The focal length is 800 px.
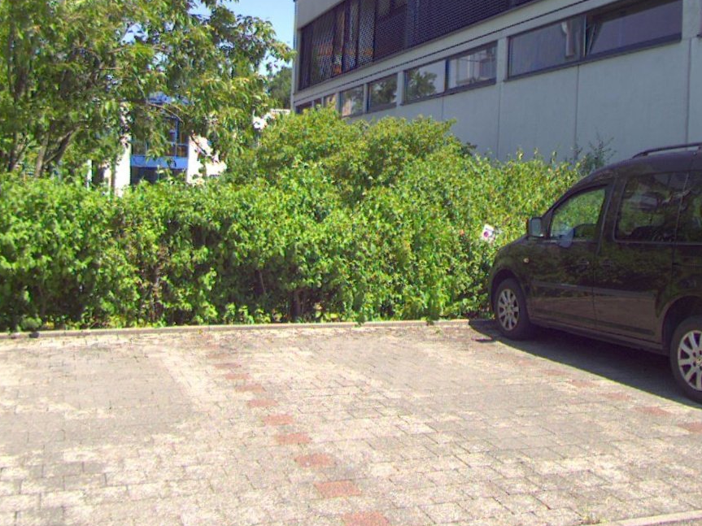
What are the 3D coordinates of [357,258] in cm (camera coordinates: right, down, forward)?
(7, -5, 907)

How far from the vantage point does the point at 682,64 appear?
12495 mm

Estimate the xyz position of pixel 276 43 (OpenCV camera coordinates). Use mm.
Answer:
(-1112, -3112, 11592)

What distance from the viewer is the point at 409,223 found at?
9.47 metres

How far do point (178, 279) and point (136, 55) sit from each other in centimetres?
338

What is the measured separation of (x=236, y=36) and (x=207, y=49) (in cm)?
102

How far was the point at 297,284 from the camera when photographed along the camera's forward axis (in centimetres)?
915

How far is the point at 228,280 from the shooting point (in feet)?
28.1

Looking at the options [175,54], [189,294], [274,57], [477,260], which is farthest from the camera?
[274,57]

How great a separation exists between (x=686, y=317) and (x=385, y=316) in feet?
11.4

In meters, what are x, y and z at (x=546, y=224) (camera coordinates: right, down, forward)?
(1.91, -0.36, 7.90)

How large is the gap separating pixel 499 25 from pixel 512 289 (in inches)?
427

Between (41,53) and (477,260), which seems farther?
(477,260)

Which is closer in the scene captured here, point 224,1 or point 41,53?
point 41,53

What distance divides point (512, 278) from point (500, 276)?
0.51m

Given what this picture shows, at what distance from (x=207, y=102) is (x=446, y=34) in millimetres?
11023

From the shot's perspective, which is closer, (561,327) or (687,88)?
(561,327)

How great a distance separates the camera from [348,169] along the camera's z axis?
1665 centimetres

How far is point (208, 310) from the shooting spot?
8454 millimetres

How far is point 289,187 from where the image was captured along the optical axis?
8846mm

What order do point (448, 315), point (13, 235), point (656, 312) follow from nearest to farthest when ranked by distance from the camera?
point (656, 312) < point (13, 235) < point (448, 315)

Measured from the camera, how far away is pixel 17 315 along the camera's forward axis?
786 centimetres

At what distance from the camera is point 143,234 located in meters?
8.27
